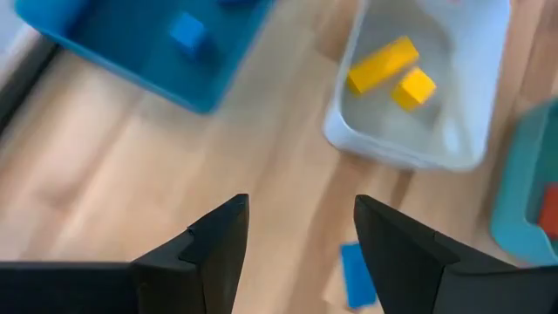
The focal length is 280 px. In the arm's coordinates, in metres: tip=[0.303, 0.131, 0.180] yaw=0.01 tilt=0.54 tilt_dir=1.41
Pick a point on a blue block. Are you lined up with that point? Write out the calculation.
Blue block: pixel (359, 286)
Where the gripper would land: (273, 210)
Error right in the picture: about 0.093 m
Error up in the picture: about -0.080 m
Picture right, in the arm's axes = (cos(yaw), sin(yaw)) = (cos(0.01), sin(0.01)) = (1.000, 0.010)
Picture up, in the arm's axes = (-sin(yaw), cos(yaw)) = (-0.010, 1.000)
Move = error right * picture right + error up * picture up = 0.093 * (1.000, 0.010) + (-0.080) * (-0.010, 1.000) = (0.094, -0.079) m
Goal = tip + move = (0.303, 0.131) + (0.094, -0.079) = (0.397, 0.052) m
Length of the move = sqrt(0.094^2 + (-0.079)^2) = 0.123 m
Lined up (within 0.02 m)? 0.123 >= 0.02, so no
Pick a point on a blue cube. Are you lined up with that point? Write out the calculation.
Blue cube: pixel (188, 33)
Where the gripper would land: (273, 210)
Error right in the picture: about -0.088 m
Error up in the picture: about 0.177 m
Picture right, in the arm's axes = (cos(yaw), sin(yaw)) = (cos(0.01), sin(0.01)) = (1.000, 0.010)
Picture up, in the arm's axes = (-sin(yaw), cos(yaw)) = (-0.010, 1.000)
Move = error right * picture right + error up * picture up = -0.088 * (1.000, 0.010) + 0.177 * (-0.010, 1.000) = (-0.090, 0.176) m
Goal = tip + move = (0.303, 0.131) + (-0.090, 0.176) = (0.213, 0.307) m
Length of the move = sqrt((-0.090)^2 + 0.176^2) = 0.198 m
Lined up (within 0.02 m)? 0.198 >= 0.02, so no
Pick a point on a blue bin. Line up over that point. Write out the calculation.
Blue bin: pixel (532, 165)
Where the gripper would land: (273, 210)
Error right in the picture: about 0.265 m
Error up in the picture: about 0.045 m
Picture right, in the arm's axes = (cos(yaw), sin(yaw)) = (cos(0.01), sin(0.01)) = (1.000, 0.010)
Picture up, in the arm's axes = (-sin(yaw), cos(yaw)) = (-0.010, 1.000)
Move = error right * picture right + error up * picture up = 0.265 * (1.000, 0.010) + 0.045 * (-0.010, 1.000) = (0.265, 0.048) m
Goal = tip + move = (0.303, 0.131) + (0.265, 0.048) = (0.568, 0.179) m
Length of the move = sqrt(0.265^2 + 0.048^2) = 0.269 m
Lined up already (within 0.02 m)? 0.269 >= 0.02, so no
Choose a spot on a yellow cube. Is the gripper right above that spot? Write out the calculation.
Yellow cube: pixel (415, 88)
Where the gripper would land: (273, 210)
Error right in the picture: about 0.155 m
Error up in the picture: about 0.131 m
Picture right, in the arm's axes = (cos(yaw), sin(yaw)) = (cos(0.01), sin(0.01)) = (1.000, 0.010)
Picture up, in the arm's axes = (-sin(yaw), cos(yaw)) = (-0.010, 1.000)
Move = error right * picture right + error up * picture up = 0.155 * (1.000, 0.010) + 0.131 * (-0.010, 1.000) = (0.154, 0.133) m
Goal = tip + move = (0.303, 0.131) + (0.154, 0.133) = (0.457, 0.264) m
Length of the move = sqrt(0.154^2 + 0.133^2) = 0.203 m
Lined up (within 0.02 m)? 0.203 >= 0.02, so no
